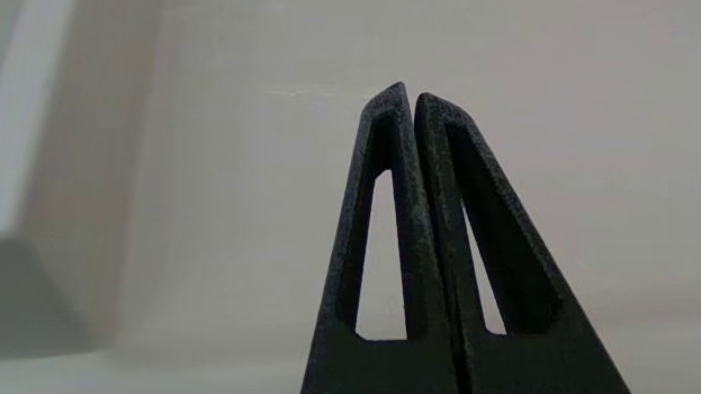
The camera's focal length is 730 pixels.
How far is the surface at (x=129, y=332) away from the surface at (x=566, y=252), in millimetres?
124 mm
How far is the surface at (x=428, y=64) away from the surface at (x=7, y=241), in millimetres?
143 mm
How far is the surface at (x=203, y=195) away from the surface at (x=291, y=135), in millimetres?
34 mm
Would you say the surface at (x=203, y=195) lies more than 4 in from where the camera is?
Yes
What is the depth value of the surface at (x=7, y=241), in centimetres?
16.8 cm
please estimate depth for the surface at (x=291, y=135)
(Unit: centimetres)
23.3 cm
